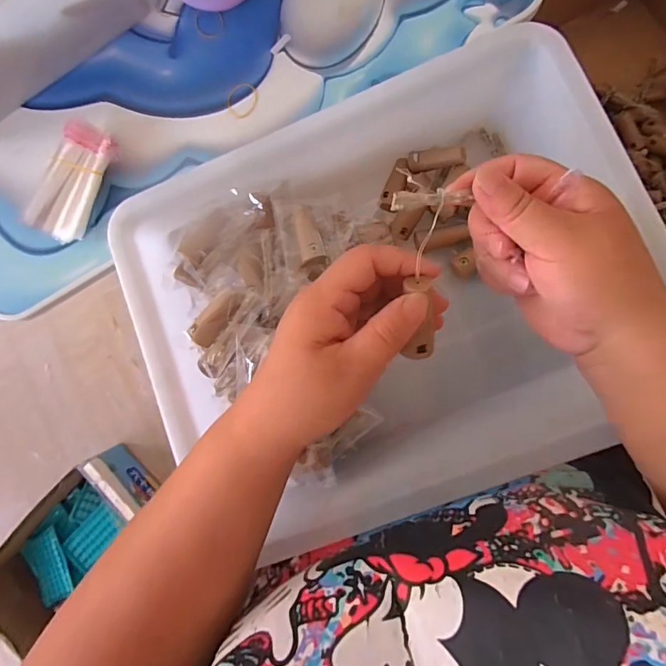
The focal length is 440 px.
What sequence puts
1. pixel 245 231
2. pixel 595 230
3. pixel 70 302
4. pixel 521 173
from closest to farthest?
1. pixel 595 230
2. pixel 521 173
3. pixel 245 231
4. pixel 70 302

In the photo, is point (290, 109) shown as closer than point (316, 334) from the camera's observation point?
No

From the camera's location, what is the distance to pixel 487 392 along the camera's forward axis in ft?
1.324

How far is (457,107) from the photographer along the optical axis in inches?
14.22

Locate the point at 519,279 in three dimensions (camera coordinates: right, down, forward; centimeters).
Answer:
(10.0, -3.2, 23.6)

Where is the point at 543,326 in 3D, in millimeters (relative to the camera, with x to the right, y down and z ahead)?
(115, -7, 244)

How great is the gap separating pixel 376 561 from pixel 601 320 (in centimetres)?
16.7

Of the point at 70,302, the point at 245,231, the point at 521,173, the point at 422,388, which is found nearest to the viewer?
the point at 521,173

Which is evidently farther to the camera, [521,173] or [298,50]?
[298,50]

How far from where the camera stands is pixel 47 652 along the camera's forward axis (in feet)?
0.874

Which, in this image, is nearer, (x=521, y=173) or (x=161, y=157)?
(x=521, y=173)

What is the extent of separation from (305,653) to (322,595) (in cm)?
2.6

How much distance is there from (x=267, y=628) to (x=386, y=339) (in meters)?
0.152

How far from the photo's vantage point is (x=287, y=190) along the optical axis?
1.210 feet

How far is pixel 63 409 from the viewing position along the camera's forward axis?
102.3cm

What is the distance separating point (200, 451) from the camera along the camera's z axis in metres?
0.259

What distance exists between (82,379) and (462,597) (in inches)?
40.48

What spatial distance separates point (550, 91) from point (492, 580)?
1.022 feet

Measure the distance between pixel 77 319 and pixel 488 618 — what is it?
1.061m

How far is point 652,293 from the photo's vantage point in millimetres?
206

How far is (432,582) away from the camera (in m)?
0.233

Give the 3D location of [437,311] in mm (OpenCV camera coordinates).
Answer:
(62, -16, 262)

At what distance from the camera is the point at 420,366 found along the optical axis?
40.4cm
